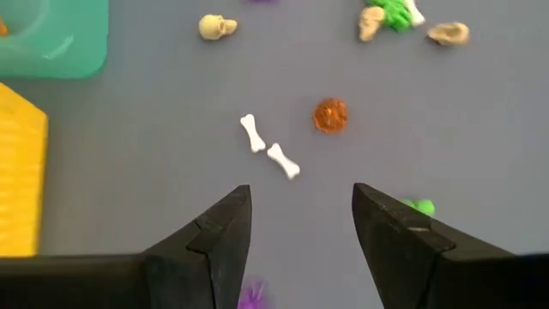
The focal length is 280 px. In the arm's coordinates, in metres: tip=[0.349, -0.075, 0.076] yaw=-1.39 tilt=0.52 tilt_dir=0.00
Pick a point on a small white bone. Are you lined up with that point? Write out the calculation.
Small white bone: pixel (275, 154)
Going straight down, the gripper lands at: (276, 198)
Error right in the image ≈ -0.001 m
Error up in the image ≈ 0.030 m
Image right, in the arm's axes = (cos(yaw), sin(yaw)) = (cos(-1.39), sin(-1.39)) = (0.180, -0.984)
Image up, in the arm's axes = (-sin(yaw), cos(yaw)) = (0.984, 0.180)
Move = error right × image right + error up × image up = -0.001 × (0.180, -0.984) + 0.030 × (0.984, 0.180) = (0.029, 0.006) m
Target = tip + move = (0.349, -0.075) + (0.029, 0.006) = (0.378, -0.069) m
Length of the move = √(0.029² + 0.006²) = 0.030 m
Lined up (within 0.02 m)? 0.030 ≥ 0.02, so no
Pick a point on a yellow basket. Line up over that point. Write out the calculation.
Yellow basket: pixel (23, 120)
Going straight down, the gripper lands at: (276, 198)
Error right in the image ≈ -0.144 m
Error up in the image ≈ 0.042 m
Image right, in the arm's axes = (cos(yaw), sin(yaw)) = (cos(-1.39), sin(-1.39)) = (0.180, -0.984)
Image up, in the arm's axes = (-sin(yaw), cos(yaw)) = (0.984, 0.180)
Move = error right × image right + error up × image up = -0.144 × (0.180, -0.984) + 0.042 × (0.984, 0.180) = (0.015, 0.149) m
Target = tip + move = (0.349, -0.075) + (0.015, 0.149) = (0.364, 0.074) m
Length of the move = √(0.015² + 0.149²) = 0.150 m
Lined up already (within 0.02 m)? 0.150 ≥ 0.02, so no
